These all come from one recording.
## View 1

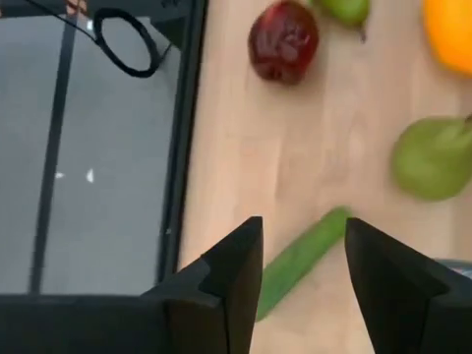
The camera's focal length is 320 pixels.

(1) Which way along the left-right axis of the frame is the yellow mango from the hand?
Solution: right
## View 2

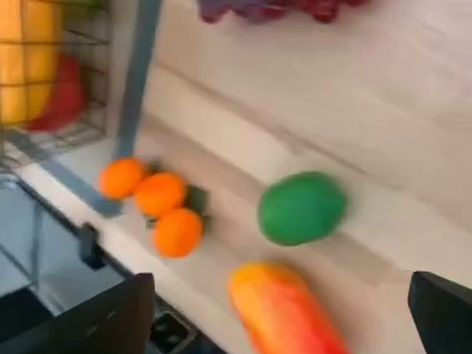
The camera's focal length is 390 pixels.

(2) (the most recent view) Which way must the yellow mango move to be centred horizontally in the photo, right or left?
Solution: right
